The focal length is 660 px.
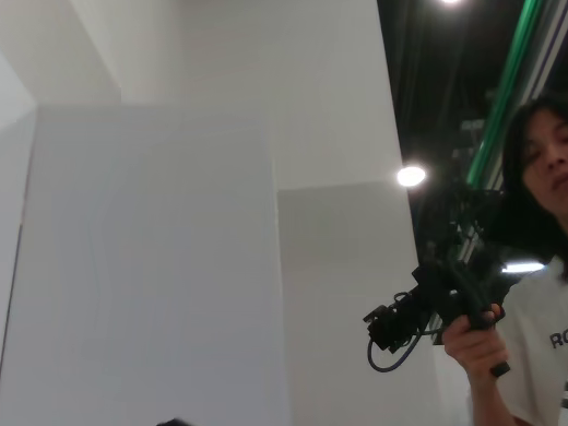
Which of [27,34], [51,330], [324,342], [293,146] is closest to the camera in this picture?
[51,330]

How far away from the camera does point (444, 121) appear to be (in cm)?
491.4

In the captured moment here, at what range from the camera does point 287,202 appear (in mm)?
2047

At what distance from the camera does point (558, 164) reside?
1.140 metres

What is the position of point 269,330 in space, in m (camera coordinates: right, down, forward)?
(-0.021, 0.170, 0.961)

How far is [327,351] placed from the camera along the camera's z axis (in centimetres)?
179.4

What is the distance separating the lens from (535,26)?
3.167 m

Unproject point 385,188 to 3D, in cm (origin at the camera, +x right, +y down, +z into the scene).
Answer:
(30.8, -7.5, 205.0)

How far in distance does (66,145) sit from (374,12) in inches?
63.09

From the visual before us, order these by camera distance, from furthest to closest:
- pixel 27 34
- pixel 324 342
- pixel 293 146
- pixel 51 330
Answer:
pixel 293 146, pixel 324 342, pixel 27 34, pixel 51 330

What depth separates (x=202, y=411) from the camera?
2.972 ft

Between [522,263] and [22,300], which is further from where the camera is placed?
[522,263]

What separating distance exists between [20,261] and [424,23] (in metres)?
3.695

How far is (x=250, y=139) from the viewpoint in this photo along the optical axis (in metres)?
1.100

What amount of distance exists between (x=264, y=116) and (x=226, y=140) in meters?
0.078

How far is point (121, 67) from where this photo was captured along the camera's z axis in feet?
5.560

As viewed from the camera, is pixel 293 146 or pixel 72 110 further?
pixel 293 146

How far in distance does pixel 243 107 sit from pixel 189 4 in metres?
1.500

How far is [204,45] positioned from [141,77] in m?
0.582

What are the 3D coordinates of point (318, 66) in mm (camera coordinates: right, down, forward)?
(118, -506, 2299)

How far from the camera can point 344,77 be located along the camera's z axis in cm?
226.9

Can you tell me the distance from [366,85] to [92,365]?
1564 mm

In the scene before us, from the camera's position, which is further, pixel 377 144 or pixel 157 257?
pixel 377 144
